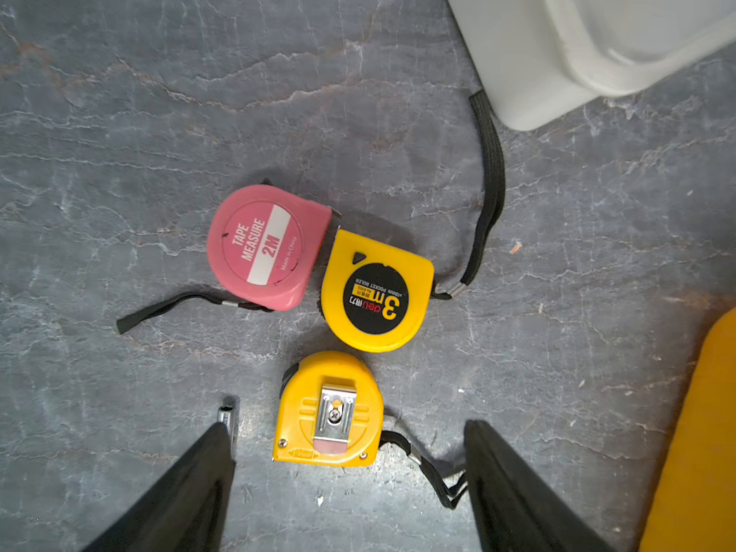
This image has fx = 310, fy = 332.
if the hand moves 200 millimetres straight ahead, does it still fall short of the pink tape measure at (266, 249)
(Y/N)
N
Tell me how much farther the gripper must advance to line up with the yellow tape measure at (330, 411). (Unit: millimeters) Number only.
52
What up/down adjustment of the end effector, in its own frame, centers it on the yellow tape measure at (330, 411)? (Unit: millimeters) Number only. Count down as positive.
50
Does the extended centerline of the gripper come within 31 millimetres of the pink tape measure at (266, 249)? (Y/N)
N
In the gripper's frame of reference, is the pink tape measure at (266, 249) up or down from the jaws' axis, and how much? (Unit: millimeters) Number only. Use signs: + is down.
-23
